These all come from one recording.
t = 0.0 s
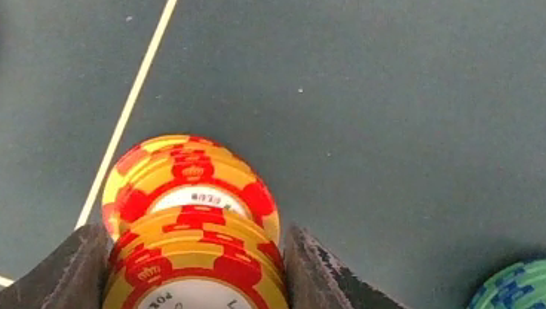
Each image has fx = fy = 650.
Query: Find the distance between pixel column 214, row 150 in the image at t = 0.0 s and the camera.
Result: 6.2 inches
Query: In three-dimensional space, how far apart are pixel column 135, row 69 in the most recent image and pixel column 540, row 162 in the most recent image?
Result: 4.2 inches
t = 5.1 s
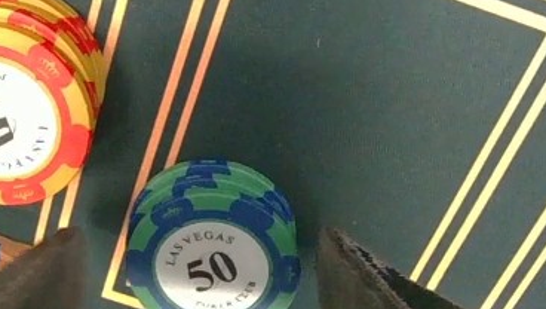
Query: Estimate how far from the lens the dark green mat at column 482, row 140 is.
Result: 5.8 inches
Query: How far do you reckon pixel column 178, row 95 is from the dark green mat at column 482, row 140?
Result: 2.7 inches
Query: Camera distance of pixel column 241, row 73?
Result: 5.6 inches
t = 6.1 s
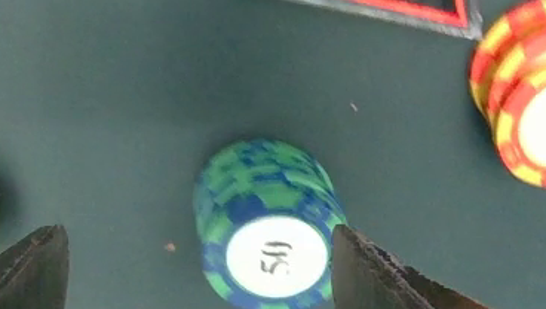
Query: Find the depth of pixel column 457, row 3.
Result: 7.0 inches
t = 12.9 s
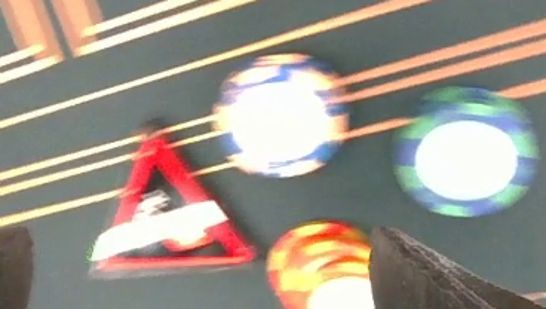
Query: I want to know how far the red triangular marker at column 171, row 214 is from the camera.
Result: 9.7 inches
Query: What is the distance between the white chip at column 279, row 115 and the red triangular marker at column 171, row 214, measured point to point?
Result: 2.4 inches
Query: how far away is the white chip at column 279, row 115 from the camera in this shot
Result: 8.7 inches
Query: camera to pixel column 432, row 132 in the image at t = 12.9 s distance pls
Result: 8.6 inches
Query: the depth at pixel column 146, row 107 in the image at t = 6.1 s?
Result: 7.5 inches
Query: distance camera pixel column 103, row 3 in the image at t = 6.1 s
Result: 6.9 inches
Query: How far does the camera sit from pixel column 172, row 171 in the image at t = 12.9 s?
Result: 9.5 inches
